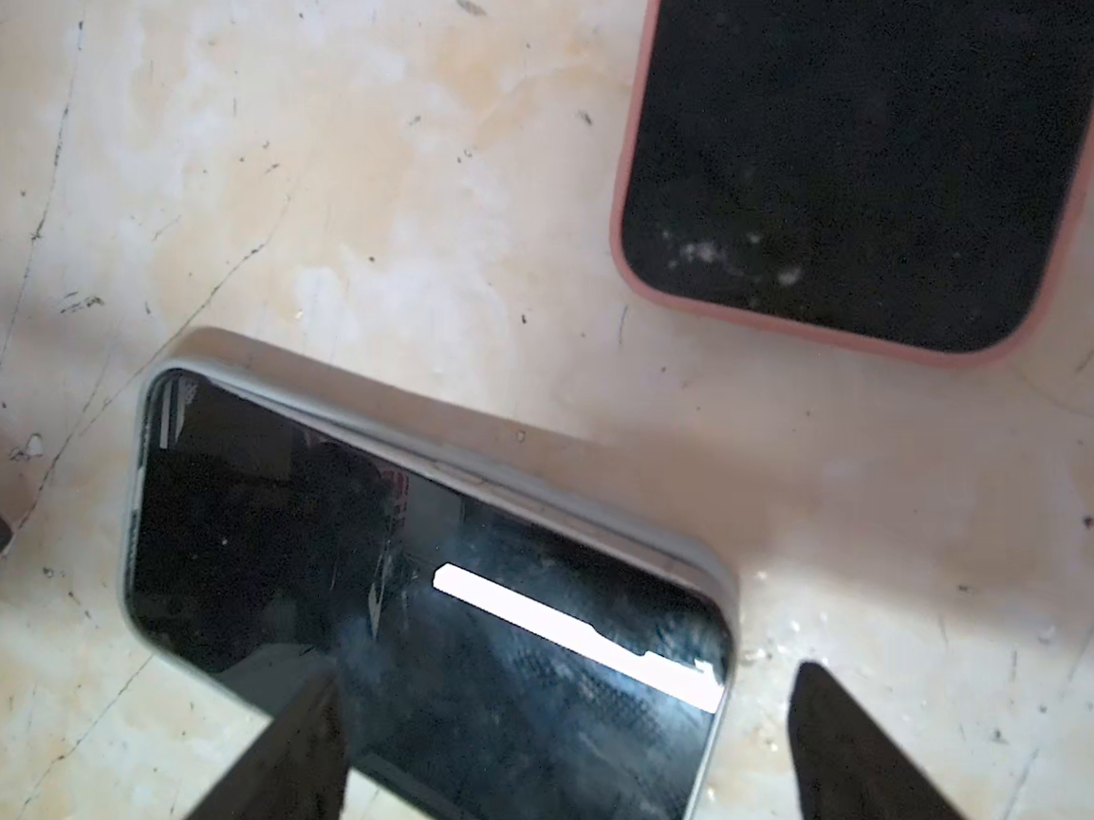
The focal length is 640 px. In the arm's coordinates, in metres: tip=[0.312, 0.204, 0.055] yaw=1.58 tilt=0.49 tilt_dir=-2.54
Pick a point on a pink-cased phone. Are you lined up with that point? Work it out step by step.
Pink-cased phone: at (870, 70)
Going straight down, the gripper lands at: (600, 613)
Gap right in the picture ≈ 0.045 m
Gap up in the picture ≈ 0.093 m
Picture right, in the arm's axes = (cos(yaw), sin(yaw)) = (cos(1.58), sin(1.58)) = (-0.009, 1.000)
Picture up, in the arm's axes = (-sin(yaw), cos(yaw)) = (-1.000, -0.009)
Move = gap right * picture right + gap up * picture up = 0.045 * (-0.009, 1.000) + 0.093 * (-1.000, -0.009) = (-0.093, 0.044) m
New position = tip + move = (0.312, 0.204) + (-0.093, 0.044) = (0.219, 0.248) m
Distance to move = sqrt((-0.093)^2 + 0.044^2) = 0.103 m
Lined up (within 0.02 m)? 0.103 >= 0.02, so no
